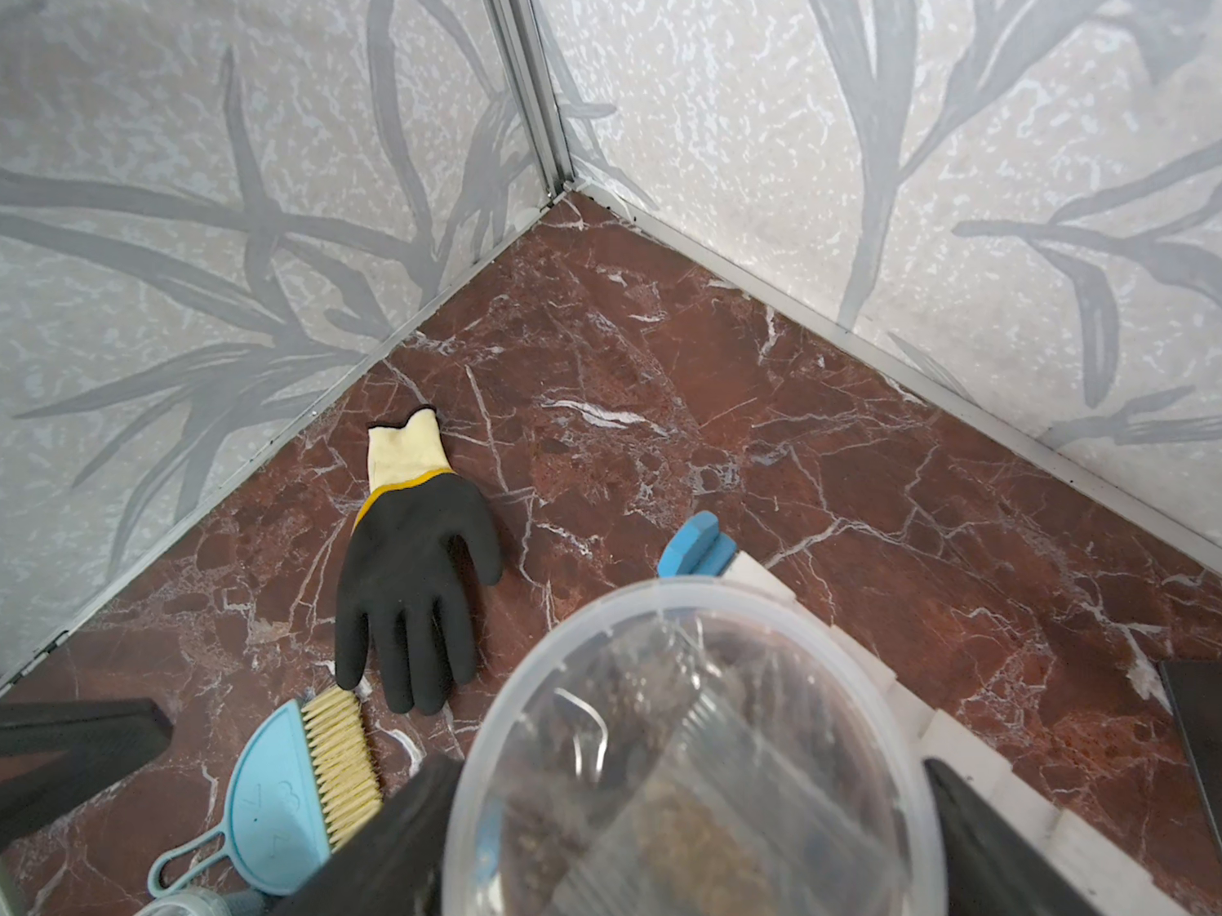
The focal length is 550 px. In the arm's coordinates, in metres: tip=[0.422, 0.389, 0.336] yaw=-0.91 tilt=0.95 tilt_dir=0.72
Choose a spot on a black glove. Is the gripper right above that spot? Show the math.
Black glove: pixel (402, 602)
Spot straight below the gripper: (685, 780)
Error right in the picture ≈ -0.242 m
Error up in the picture ≈ 0.108 m
Picture right, in the arm's axes = (cos(yaw), sin(yaw)) = (cos(-0.91), sin(-0.91)) = (0.614, -0.790)
Picture up, in the arm's axes = (-sin(yaw), cos(yaw)) = (0.790, 0.614)
Move = error right × picture right + error up × picture up = -0.242 × (0.614, -0.790) + 0.108 × (0.790, 0.614) = (-0.063, 0.257) m
Goal = tip + move = (0.422, 0.389) + (-0.063, 0.257) = (0.359, 0.646) m
Distance to move = √((-0.063)² + 0.257²) = 0.265 m
Lined up (within 0.02 m)? 0.265 ≥ 0.02, so no
